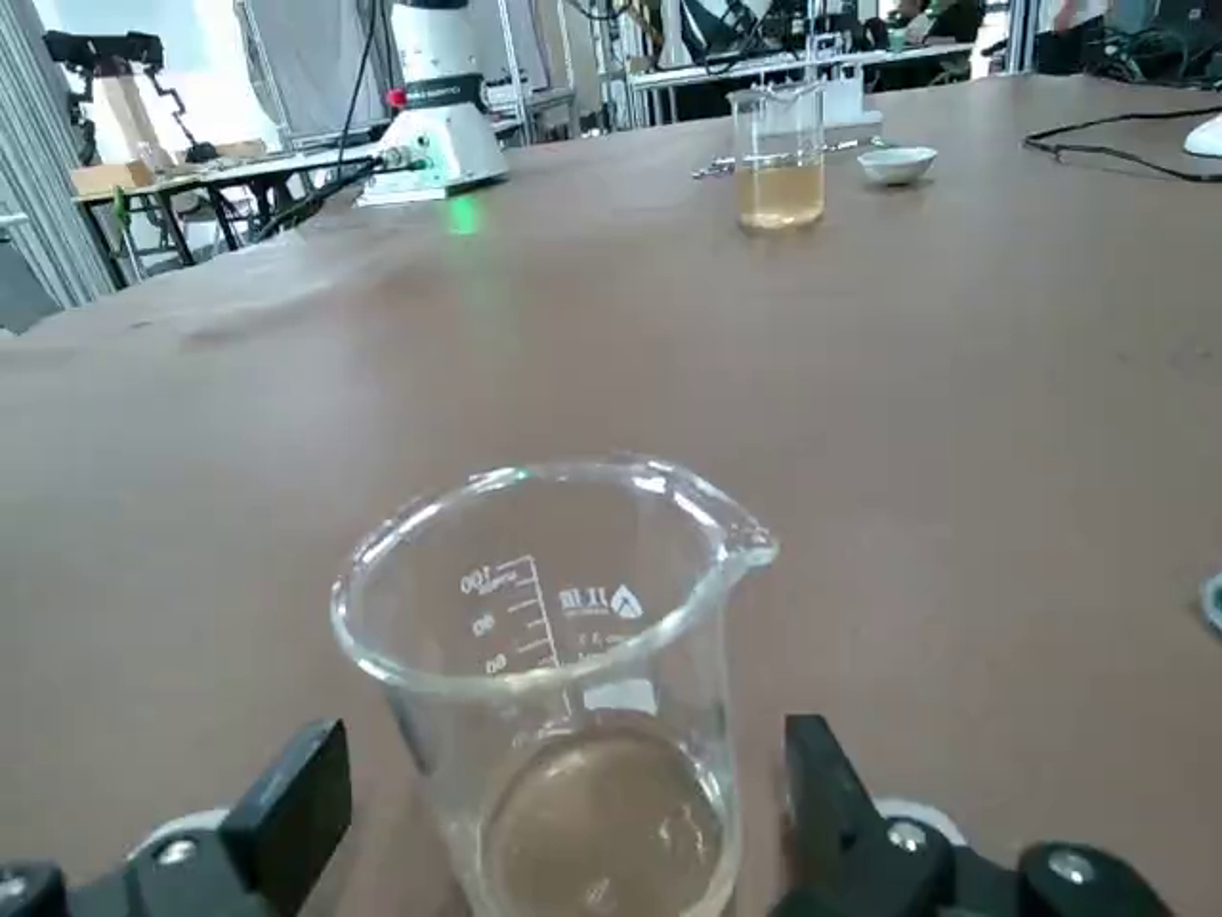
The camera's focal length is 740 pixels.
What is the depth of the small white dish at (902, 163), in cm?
64.2
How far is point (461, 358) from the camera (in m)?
0.418
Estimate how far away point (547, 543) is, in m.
0.140
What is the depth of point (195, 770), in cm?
17.6
